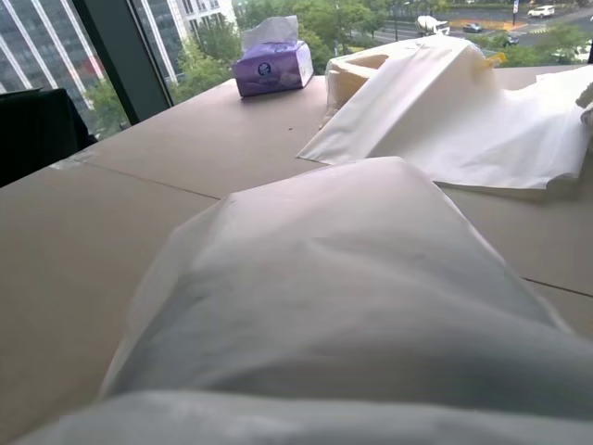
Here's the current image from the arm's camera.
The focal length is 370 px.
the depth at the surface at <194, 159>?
45.3 centimeters

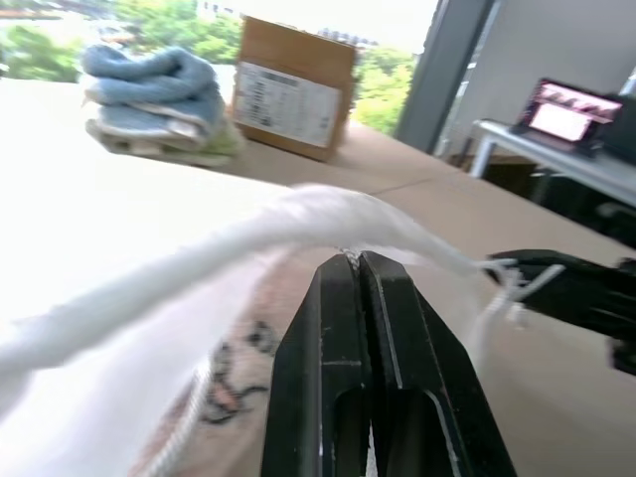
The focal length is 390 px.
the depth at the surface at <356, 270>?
8.9 centimeters

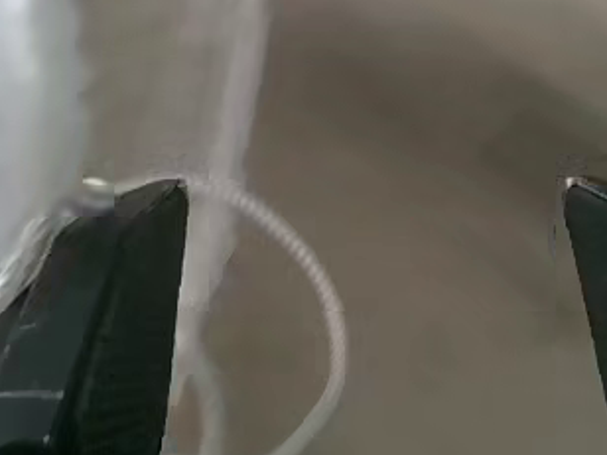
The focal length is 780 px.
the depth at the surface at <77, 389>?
6.2 centimeters

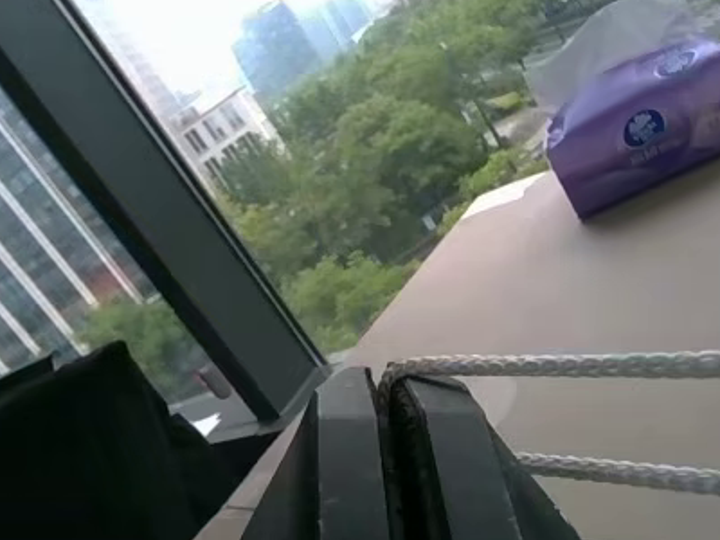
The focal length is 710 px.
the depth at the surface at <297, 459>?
7.5 centimeters

